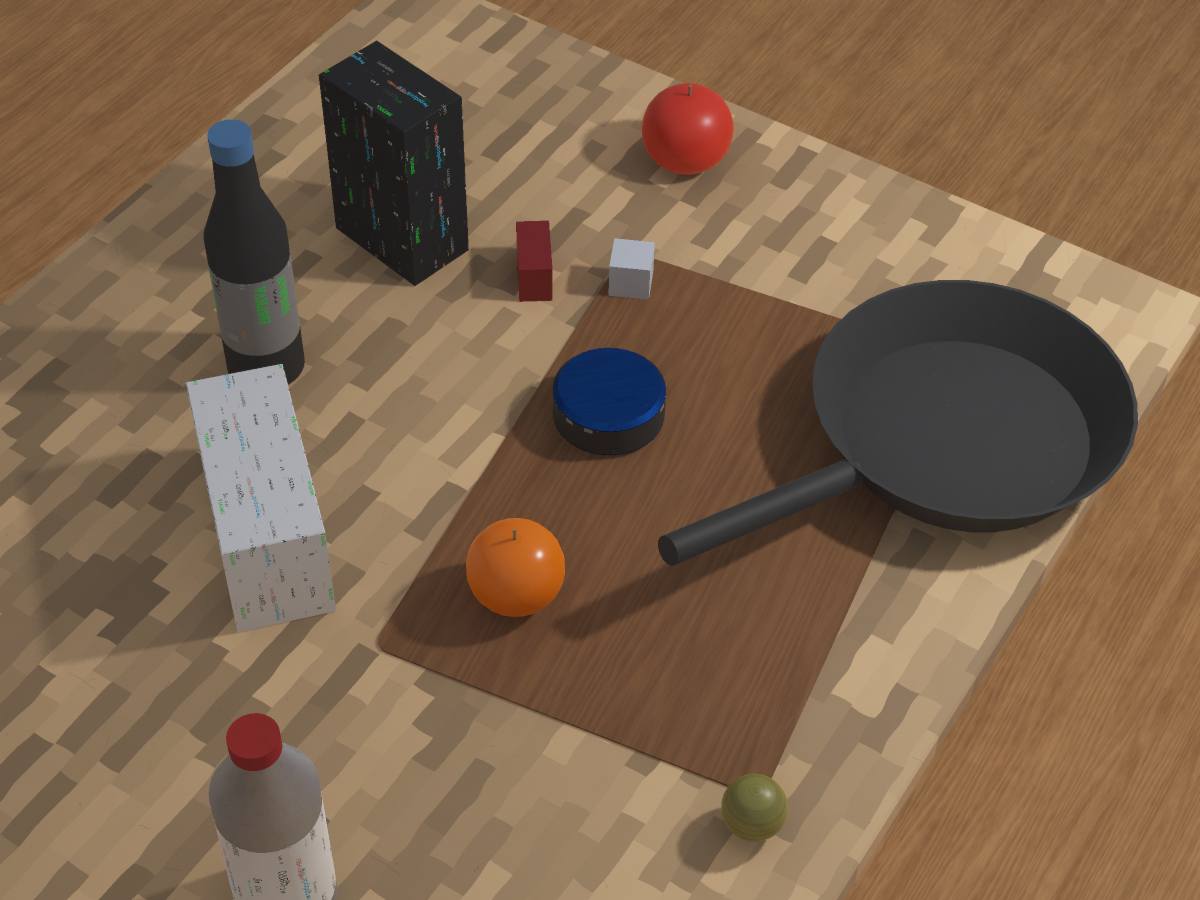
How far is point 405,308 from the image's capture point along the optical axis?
160.6cm

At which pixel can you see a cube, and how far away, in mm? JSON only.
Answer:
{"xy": [631, 268], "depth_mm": 1590}

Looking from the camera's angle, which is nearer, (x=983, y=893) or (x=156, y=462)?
(x=156, y=462)

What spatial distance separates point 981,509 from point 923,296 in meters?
0.191

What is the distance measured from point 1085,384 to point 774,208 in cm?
31.1

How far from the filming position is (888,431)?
4.989ft

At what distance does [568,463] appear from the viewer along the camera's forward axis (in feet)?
4.922

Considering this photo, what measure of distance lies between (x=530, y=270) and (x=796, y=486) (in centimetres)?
30.6

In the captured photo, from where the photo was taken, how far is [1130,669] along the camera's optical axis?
2360mm

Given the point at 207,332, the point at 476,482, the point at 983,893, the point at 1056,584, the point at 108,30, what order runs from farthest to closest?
the point at 108,30 > the point at 1056,584 > the point at 983,893 > the point at 207,332 > the point at 476,482

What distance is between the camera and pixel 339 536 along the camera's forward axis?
4.771 ft

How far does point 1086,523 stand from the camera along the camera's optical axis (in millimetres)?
2503

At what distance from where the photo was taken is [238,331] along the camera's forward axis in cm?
149.7

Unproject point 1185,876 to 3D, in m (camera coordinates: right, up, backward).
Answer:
(0.635, -0.462, -2.184)

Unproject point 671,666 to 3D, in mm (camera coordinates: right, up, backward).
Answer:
(49, -149, -1382)

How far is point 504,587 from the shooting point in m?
1.365

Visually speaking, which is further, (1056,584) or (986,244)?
(1056,584)

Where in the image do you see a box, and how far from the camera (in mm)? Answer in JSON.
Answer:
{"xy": [396, 161], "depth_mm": 1531}

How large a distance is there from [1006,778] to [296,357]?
3.572ft
